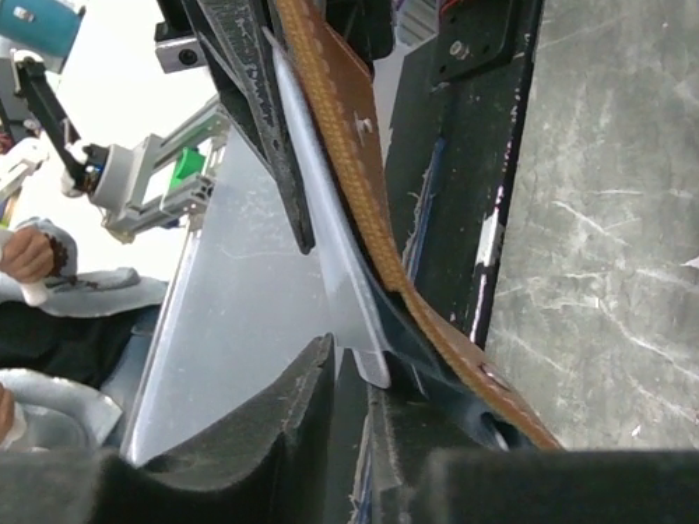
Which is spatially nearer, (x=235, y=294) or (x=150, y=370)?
(x=235, y=294)

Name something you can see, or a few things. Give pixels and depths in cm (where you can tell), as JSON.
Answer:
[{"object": "leather", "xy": [344, 133], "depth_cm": 12.9}, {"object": "pale grey sheet", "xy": [327, 253]}]

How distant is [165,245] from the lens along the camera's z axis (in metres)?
1.103

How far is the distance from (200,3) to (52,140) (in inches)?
35.09

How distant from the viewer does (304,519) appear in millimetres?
94

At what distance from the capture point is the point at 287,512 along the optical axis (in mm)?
77

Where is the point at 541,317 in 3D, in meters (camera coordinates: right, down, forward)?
(0.094, 0.027, 0.293)

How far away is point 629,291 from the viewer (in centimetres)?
25.9

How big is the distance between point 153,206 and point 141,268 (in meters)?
0.262

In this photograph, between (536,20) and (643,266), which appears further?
(536,20)

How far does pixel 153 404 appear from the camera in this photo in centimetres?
70.9

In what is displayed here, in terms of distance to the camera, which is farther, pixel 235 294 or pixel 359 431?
pixel 235 294

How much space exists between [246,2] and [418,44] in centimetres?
34.9

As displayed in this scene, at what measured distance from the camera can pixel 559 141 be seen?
0.322 meters

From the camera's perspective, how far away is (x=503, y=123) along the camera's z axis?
36.3cm

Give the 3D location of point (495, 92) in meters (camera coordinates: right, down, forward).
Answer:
(0.091, -0.105, 0.377)

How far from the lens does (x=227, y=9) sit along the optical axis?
0.147 meters

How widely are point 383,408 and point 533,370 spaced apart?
208 millimetres
